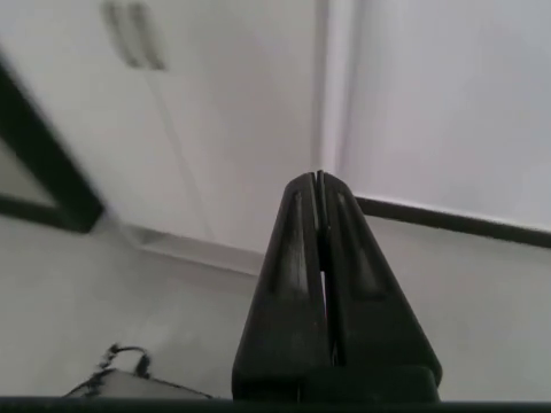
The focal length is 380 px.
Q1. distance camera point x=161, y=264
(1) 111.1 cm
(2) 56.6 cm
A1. (1)

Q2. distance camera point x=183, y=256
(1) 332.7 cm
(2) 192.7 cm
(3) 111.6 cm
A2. (3)

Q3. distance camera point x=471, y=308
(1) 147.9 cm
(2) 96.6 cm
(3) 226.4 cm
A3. (2)

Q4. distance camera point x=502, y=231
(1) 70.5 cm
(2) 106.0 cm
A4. (2)

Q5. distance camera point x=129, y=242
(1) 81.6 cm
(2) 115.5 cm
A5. (2)

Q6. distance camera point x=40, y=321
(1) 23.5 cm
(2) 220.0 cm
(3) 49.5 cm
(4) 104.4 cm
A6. (4)

